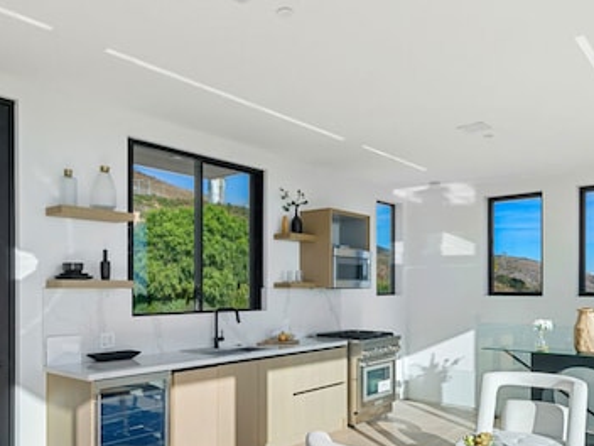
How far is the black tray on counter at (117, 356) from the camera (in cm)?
389.1
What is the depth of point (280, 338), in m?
5.227
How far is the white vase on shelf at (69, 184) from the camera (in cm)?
376.4
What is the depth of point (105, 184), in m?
3.901
